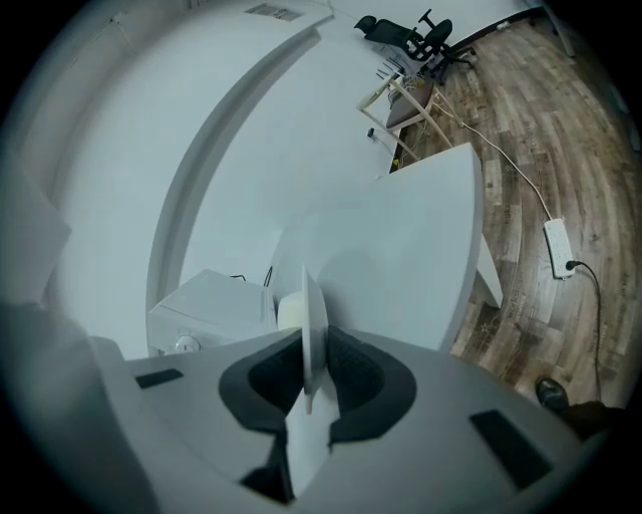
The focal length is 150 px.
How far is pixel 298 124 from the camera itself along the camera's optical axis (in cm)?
84.5

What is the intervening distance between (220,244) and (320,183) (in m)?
0.748

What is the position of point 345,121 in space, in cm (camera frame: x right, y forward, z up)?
(18.7, 95.3, 103.5)

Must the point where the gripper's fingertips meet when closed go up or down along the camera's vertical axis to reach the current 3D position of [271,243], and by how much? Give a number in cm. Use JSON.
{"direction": "up", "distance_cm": 12.1}

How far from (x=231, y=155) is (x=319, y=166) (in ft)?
1.874

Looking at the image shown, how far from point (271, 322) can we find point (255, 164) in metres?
0.918

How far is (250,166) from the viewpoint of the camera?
79.6 cm

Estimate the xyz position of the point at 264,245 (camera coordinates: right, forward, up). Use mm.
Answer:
(-352, 896, 56)

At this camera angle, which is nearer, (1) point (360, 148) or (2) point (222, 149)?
(2) point (222, 149)

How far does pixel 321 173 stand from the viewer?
95.8 cm

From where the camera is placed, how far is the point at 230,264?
839 mm

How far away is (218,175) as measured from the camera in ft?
2.418

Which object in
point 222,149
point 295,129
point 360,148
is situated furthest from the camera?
point 360,148

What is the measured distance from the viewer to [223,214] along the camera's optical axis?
785mm

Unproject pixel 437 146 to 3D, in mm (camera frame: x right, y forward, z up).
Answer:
(884, 834, 825)

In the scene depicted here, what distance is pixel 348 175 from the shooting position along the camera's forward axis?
1029 mm

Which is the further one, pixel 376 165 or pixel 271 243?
pixel 376 165

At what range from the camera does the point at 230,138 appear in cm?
71.7

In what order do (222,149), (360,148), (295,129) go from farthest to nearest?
(360,148), (295,129), (222,149)

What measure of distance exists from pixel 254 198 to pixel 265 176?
15.4cm

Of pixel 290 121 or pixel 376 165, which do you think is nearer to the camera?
pixel 290 121

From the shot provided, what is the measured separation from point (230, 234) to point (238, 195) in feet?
0.780

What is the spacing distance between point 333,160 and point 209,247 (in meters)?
1.000

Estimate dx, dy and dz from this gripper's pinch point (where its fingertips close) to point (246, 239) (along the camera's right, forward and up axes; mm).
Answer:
(-446, 748, 144)

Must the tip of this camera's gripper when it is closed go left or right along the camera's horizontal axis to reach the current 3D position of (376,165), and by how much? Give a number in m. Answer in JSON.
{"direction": "right", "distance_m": 0.458}

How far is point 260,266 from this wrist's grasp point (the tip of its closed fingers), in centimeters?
87.9

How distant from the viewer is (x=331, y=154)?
3.153 feet
